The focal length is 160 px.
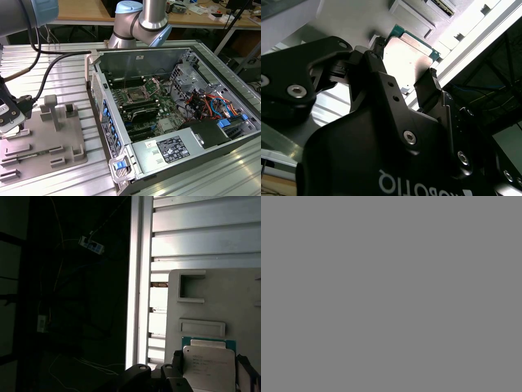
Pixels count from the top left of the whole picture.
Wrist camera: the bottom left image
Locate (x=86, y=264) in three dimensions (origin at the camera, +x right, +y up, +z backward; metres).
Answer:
(-0.315, 0.237, -1.183)

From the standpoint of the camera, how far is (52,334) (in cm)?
128.3

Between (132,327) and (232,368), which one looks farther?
(132,327)

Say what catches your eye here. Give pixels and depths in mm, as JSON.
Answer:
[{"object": "grey tray", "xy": [228, 298], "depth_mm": 172}, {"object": "cpu", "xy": [208, 365], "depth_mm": 132}]

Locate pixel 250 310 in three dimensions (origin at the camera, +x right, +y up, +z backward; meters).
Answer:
(0.126, -0.014, -0.167)

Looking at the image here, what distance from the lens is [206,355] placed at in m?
0.134

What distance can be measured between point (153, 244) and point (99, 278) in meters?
0.963

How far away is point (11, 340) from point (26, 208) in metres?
1.090

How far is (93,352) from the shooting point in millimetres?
1161

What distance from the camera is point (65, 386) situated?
1251 millimetres

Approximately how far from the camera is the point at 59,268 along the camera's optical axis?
1265mm

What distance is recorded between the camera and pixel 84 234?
1.199 m

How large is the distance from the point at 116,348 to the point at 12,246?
1.176 meters

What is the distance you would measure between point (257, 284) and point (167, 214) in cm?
13.5

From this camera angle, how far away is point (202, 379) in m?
0.131

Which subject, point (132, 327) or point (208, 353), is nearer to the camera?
point (208, 353)

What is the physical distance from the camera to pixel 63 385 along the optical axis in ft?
4.119

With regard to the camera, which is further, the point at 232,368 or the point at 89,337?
the point at 89,337
